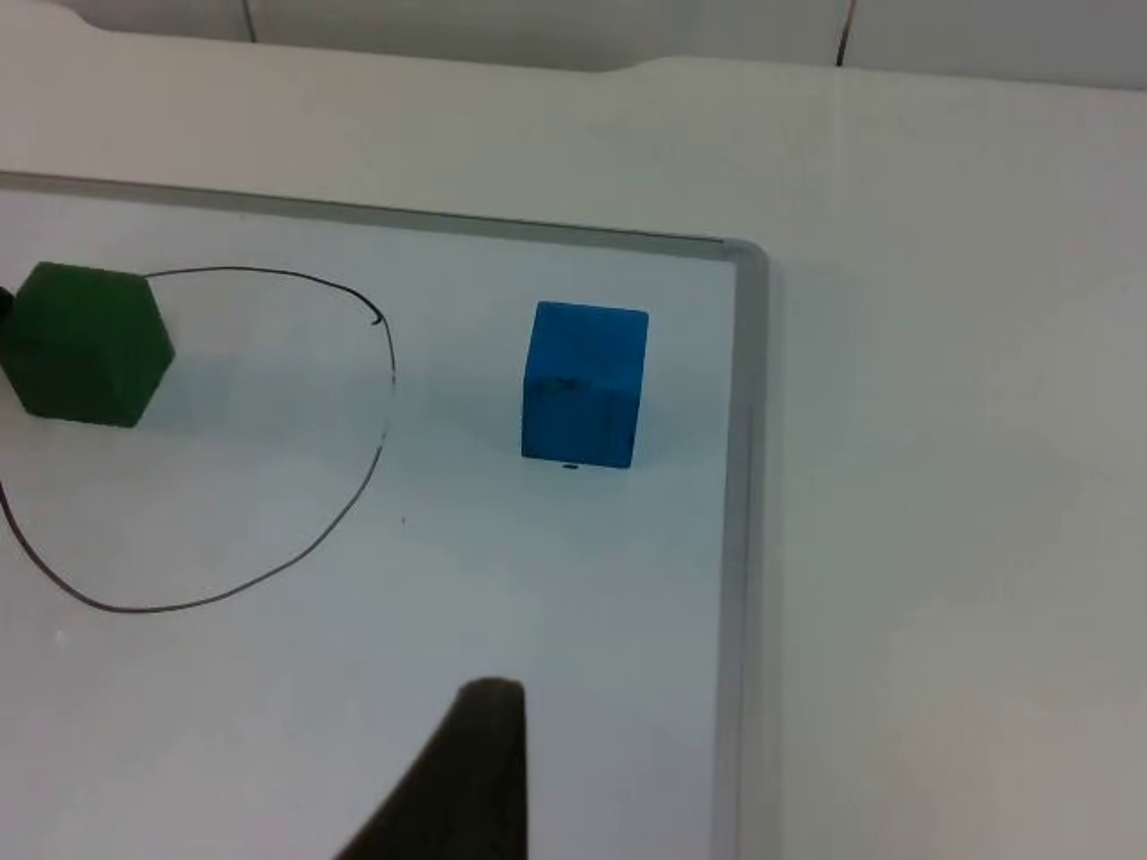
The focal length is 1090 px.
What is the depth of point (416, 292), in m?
0.55
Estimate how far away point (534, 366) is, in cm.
44.8
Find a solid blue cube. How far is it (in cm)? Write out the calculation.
Pixel: (585, 384)
Edge pixels: (573, 467), (591, 307)
Size in the image = √((591 - 573)² + (467 - 307)²) = 161 px
Physical size ≈ 7.1 cm
Distance from the camera = focal length × physical size / size in the image = 1090 × 7.1 / 161 = 48.1 cm
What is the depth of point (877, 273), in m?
0.57
